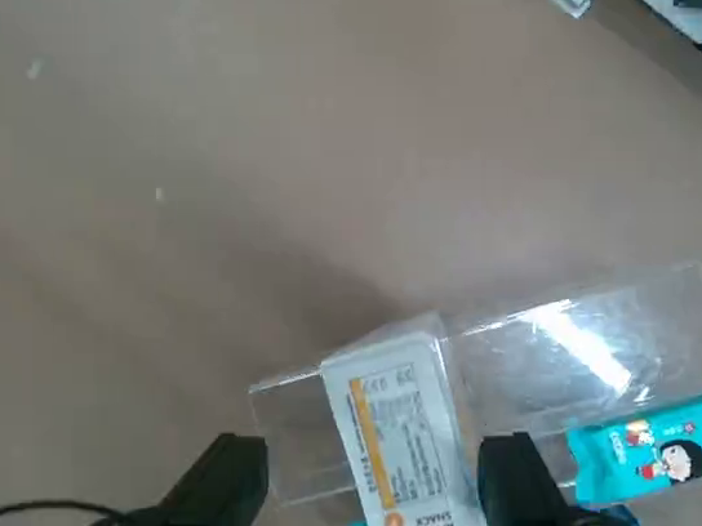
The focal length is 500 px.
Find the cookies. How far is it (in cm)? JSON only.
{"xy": [401, 449], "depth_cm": 14.7}
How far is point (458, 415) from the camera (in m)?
0.15
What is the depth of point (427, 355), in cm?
14.7
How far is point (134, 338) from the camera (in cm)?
46.9
